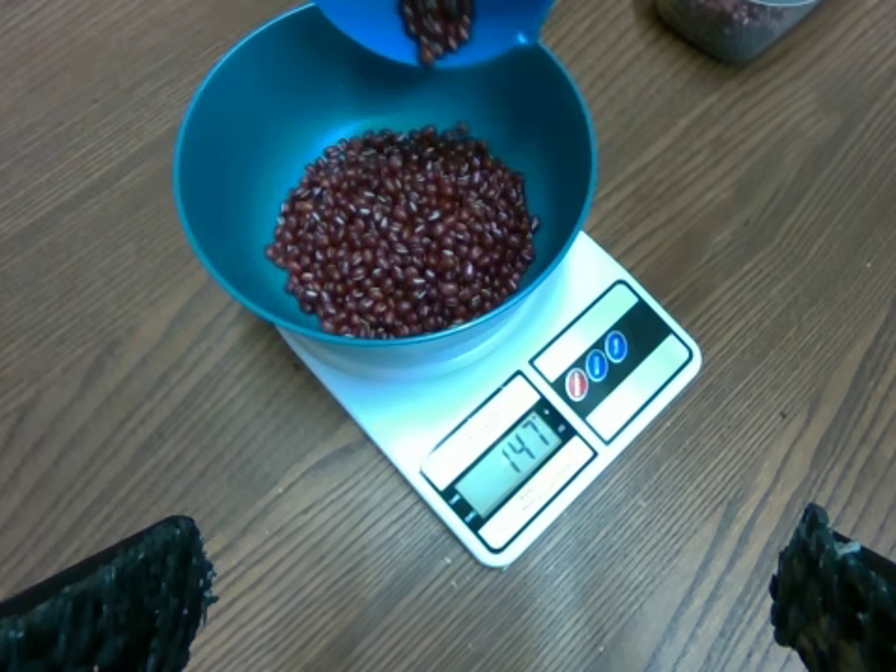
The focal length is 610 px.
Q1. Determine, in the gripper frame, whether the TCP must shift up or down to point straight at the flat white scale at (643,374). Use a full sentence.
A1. In gripper coordinates, the vertical direction toward the flat white scale at (643,374) is down.

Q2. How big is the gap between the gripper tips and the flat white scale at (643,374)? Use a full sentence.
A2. The Euclidean distance from the gripper fingertips to the flat white scale at (643,374) is 22.2 centimeters.

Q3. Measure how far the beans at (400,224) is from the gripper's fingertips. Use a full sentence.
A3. The distance separating the beans at (400,224) from the fingertips is 20.7 centimeters.

